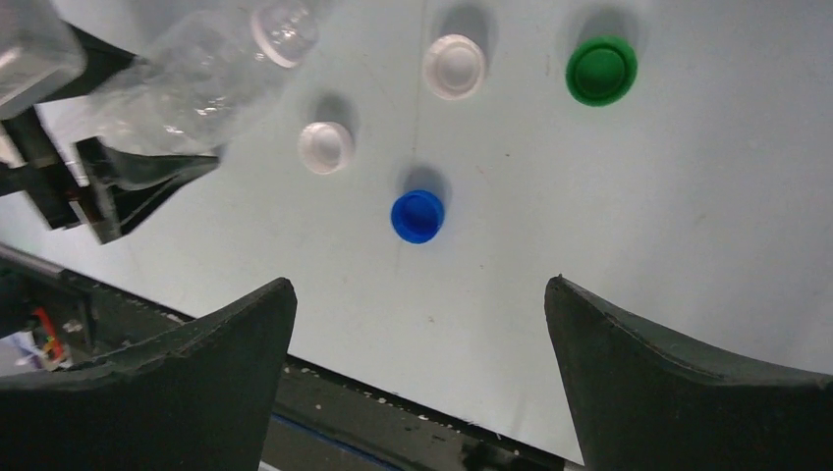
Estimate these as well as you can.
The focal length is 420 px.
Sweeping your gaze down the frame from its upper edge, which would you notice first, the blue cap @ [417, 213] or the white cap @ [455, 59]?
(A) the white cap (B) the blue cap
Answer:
(A)
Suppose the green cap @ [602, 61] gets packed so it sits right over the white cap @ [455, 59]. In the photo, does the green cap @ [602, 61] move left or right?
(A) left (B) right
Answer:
(A)
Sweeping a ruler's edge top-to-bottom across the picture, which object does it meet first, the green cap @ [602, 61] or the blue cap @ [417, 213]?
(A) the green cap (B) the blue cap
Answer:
(A)
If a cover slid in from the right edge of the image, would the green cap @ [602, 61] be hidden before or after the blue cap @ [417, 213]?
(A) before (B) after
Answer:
(A)
